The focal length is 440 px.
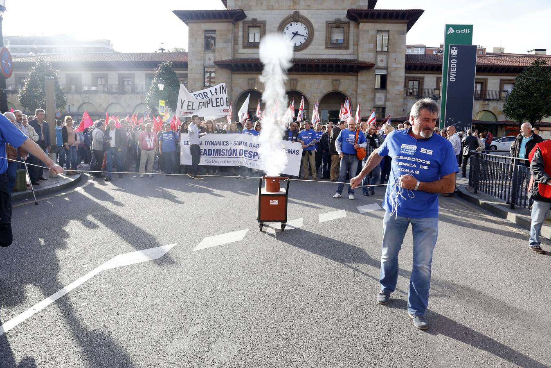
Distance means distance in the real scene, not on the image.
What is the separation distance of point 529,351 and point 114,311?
3.39m

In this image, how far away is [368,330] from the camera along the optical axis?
11.8 feet

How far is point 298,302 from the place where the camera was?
13.6 feet

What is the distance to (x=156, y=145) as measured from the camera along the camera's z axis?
1648 centimetres

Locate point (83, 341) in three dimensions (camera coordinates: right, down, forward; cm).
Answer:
(-145, 118, 329)

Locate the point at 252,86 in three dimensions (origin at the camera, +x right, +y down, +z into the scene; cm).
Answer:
(-205, -875, 3925)

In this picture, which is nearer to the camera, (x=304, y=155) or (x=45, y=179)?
(x=45, y=179)

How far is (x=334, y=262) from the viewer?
216 inches

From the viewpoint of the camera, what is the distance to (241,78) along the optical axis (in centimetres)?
3925

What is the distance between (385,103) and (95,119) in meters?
32.0

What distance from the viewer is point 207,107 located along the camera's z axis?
17405 mm

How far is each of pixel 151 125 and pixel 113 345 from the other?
11.7 m

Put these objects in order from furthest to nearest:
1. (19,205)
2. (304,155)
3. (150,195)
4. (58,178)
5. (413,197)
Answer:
(304,155)
(58,178)
(150,195)
(19,205)
(413,197)

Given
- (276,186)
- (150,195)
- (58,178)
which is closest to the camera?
(276,186)

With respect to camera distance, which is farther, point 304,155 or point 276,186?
point 304,155

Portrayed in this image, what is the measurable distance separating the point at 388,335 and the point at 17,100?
59.7m

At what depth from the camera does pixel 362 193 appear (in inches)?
461

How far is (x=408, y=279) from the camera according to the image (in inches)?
195

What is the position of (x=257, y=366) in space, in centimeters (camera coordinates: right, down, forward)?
(-12, 125, 299)

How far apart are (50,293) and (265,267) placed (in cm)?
228

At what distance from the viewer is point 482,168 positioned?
11.6m

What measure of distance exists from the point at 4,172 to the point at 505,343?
4830 mm

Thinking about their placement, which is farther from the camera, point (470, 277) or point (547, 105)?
point (547, 105)
